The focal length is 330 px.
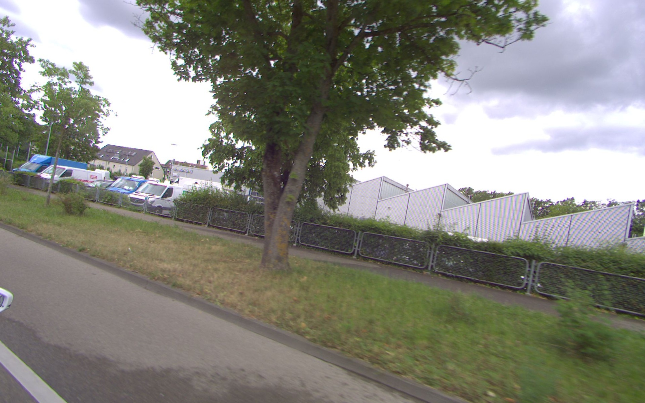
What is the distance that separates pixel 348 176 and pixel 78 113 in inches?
407

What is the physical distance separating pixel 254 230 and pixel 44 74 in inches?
349

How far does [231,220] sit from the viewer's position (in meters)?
14.5

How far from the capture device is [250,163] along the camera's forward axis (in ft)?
45.2

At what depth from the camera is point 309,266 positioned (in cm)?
728

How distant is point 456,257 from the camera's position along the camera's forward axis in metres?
9.68

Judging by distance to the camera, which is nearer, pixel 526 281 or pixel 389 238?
pixel 526 281

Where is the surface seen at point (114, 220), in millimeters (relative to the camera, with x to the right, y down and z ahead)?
(-6563, 294, 10402)

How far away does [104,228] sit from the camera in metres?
9.00

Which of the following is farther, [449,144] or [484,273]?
[484,273]

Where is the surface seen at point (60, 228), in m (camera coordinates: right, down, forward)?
(-6.73, 0.45, 8.46)

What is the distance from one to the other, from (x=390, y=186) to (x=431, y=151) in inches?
1664

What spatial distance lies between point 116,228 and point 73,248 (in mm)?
2720

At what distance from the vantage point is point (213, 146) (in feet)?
45.5

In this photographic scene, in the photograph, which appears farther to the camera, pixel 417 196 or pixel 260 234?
pixel 417 196

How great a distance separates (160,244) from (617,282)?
427 inches

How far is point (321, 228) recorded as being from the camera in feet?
39.7

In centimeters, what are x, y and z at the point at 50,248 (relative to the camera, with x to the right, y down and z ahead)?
(-567, 76, 687)

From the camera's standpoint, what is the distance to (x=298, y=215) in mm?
12677

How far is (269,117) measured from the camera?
5.90 meters

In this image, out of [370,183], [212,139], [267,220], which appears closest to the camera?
[267,220]

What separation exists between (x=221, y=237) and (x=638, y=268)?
10835 mm

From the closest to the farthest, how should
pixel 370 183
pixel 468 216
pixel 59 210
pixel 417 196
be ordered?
pixel 59 210, pixel 468 216, pixel 417 196, pixel 370 183
